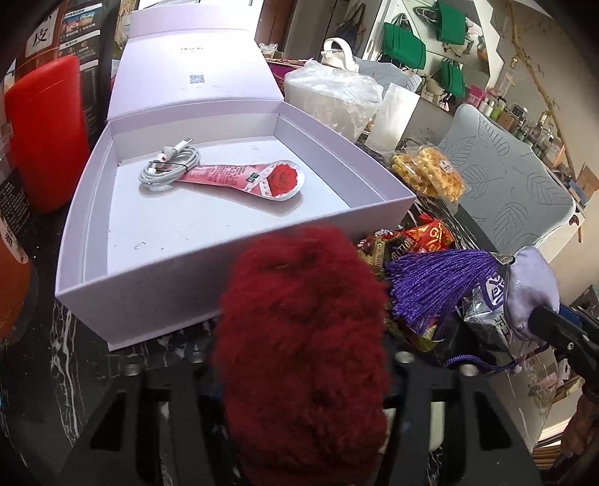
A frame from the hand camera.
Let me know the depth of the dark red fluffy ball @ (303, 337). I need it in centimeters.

About 6.8 cm

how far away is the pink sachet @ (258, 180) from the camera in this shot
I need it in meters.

About 0.192 m

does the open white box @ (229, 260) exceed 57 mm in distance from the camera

Yep

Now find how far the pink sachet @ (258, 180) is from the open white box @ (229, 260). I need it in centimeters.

About 11.8 cm

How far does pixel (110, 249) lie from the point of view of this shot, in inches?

About 5.0 in

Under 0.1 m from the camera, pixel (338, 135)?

Nope

